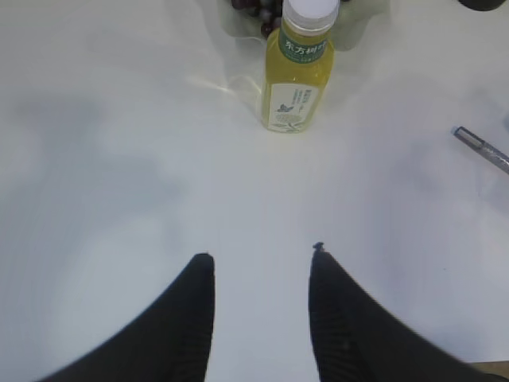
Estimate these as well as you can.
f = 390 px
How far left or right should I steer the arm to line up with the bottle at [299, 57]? Best guess: 3.3 cm right.
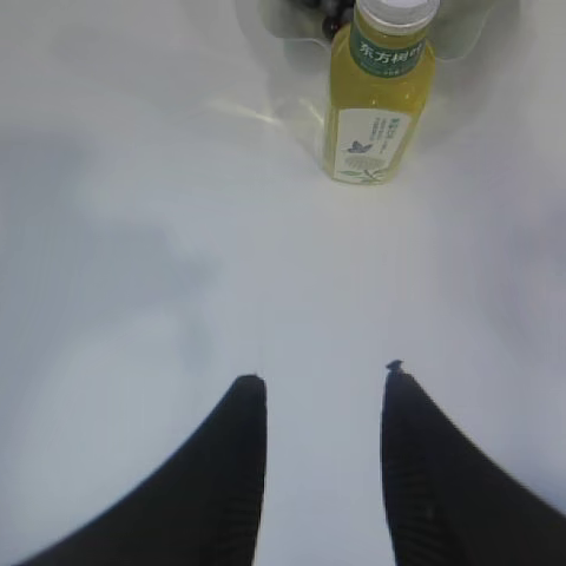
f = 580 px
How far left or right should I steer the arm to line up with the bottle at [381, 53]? Best guess: 3.2 cm right.
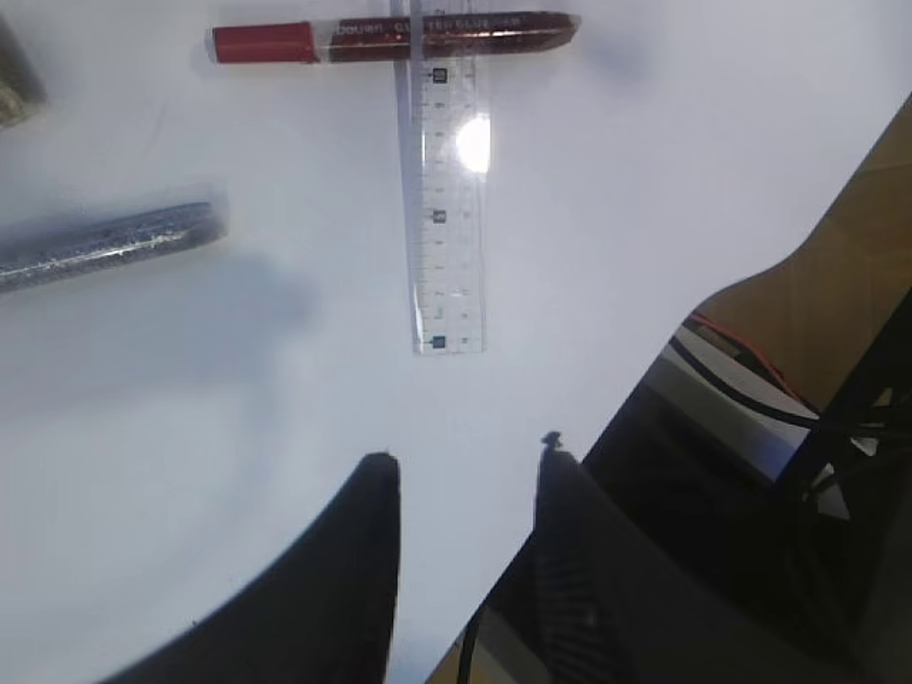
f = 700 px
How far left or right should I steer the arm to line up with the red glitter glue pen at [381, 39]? Best guess: 2.9 cm left.
